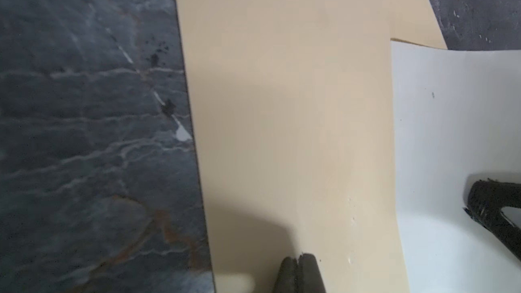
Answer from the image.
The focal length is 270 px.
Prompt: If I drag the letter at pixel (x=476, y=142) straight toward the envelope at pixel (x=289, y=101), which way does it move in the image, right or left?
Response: left

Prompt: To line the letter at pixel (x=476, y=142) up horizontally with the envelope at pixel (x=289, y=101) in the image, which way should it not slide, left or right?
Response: right

